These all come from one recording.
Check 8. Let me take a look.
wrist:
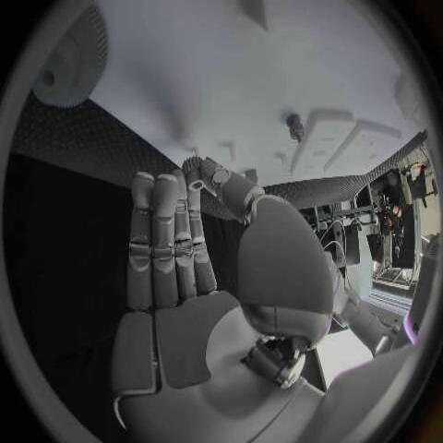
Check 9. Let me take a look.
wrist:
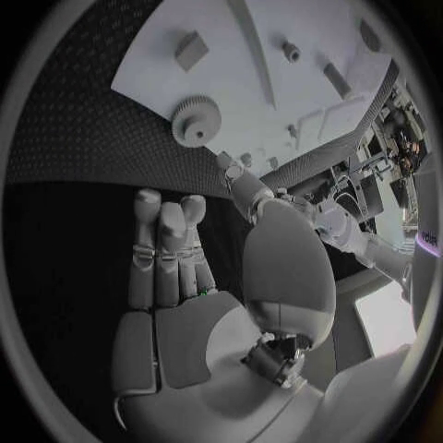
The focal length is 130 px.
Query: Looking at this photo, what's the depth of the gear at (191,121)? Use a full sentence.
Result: The gear at (191,121) sits 116 mm from the camera.
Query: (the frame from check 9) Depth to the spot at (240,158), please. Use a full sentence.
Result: The distance between the lens and the spot at (240,158) is 246 mm.
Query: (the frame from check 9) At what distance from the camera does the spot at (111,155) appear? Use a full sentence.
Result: Looking through the camera, the spot at (111,155) is about 125 mm away.
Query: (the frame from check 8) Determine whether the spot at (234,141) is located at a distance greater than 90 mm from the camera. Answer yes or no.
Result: Yes.
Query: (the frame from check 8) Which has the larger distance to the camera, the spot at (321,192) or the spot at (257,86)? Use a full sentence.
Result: Between the spot at (321,192) and the spot at (257,86), the object deeper in the scene is the spot at (321,192).
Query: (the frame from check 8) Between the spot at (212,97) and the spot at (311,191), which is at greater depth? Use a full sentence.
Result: Between the spot at (311,191) and the spot at (212,97), the one that lies farther from the camera is the spot at (311,191).
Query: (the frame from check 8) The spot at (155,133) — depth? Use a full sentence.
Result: The depth of the spot at (155,133) is 100 mm.
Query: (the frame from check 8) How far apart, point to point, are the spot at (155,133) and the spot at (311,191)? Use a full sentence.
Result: The spot at (311,191) lies at a distance from the spot at (155,133) of about 389 mm.
